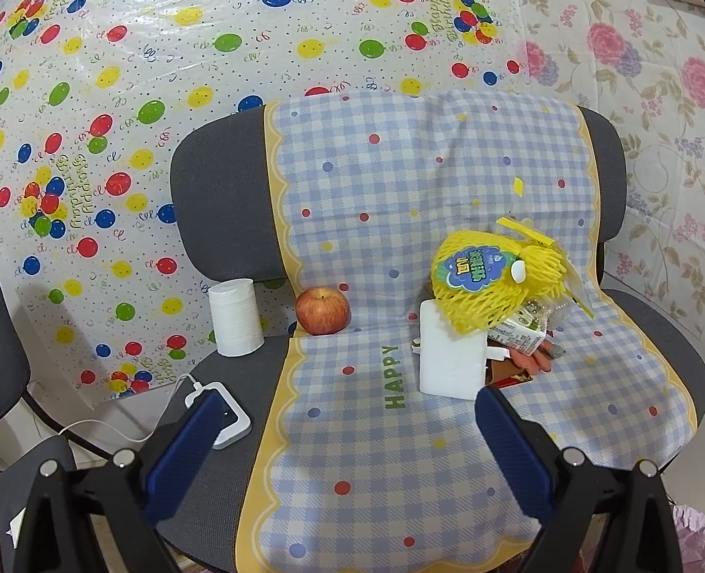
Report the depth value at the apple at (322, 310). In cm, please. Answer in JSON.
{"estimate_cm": 45.0}

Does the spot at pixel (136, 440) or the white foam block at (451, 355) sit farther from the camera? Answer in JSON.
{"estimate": "spot at pixel (136, 440)"}

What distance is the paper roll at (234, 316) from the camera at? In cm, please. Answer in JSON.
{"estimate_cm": 42.4}

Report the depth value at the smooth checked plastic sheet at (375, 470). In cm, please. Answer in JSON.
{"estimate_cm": 26.3}

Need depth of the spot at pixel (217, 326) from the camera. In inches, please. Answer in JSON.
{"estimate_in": 17.0}

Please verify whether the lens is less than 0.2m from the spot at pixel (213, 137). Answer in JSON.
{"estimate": false}

